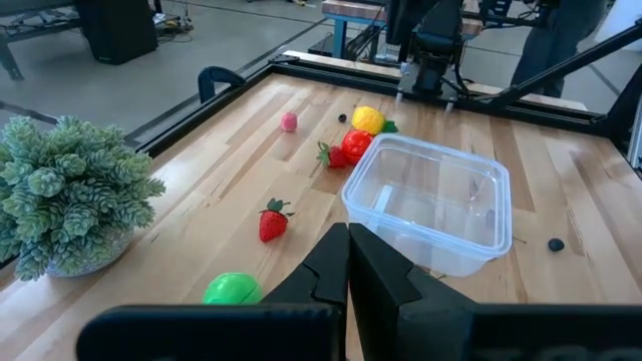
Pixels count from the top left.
Input: Which way should I jog the tool to line it up with the red tomato seen at (357,139), left or right? Return JSON.
Output: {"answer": "right"}
Input: Project the fingertip-to-bushy grey-green plant seen at (76,185) vector onto the approach axis: how long is it, in metres? Return JSON.
Output: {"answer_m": 0.144}
Input: The strawberry seen at (273,225) sideways from the fingers: how far, in metres? Return JSON. Use signs: + is right.
Output: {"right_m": -0.067}
